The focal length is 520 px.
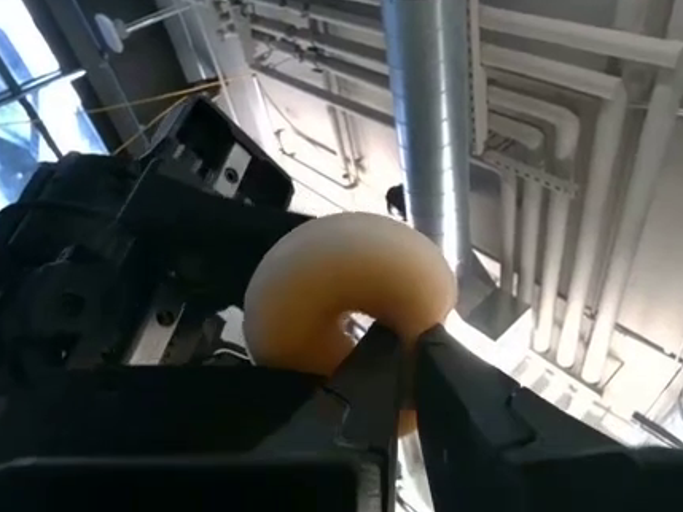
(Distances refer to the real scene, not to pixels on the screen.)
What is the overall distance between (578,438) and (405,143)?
210.4cm

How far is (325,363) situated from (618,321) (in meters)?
2.698

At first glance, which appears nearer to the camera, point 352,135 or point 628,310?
point 628,310

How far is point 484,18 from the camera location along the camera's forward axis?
6.461 ft

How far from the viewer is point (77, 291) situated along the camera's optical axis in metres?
0.154

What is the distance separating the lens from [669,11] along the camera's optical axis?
1598 mm

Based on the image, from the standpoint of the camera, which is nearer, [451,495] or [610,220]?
[451,495]

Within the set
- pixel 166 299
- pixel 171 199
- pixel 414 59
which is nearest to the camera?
pixel 171 199

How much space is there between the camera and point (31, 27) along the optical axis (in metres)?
3.959

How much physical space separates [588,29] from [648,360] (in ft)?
5.178

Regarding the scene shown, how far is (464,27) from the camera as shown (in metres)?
1.766

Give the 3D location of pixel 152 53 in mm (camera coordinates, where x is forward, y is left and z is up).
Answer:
(4296, 1541, 1654)

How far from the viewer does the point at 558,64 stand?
188.0 cm

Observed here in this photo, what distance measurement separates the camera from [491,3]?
205.3 centimetres

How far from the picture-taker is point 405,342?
0.321 feet

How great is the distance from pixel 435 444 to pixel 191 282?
0.099m

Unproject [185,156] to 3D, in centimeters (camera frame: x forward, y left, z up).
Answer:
(18.9, 5.6, 3.6)

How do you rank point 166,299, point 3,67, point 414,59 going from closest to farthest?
point 166,299 < point 414,59 < point 3,67

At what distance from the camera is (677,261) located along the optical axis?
6.652 ft

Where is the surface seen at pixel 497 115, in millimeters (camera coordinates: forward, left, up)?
(2256, -688, 620)

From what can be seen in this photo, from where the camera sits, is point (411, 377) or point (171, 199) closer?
point (411, 377)

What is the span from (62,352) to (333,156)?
138.40 inches

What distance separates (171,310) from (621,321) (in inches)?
104.87
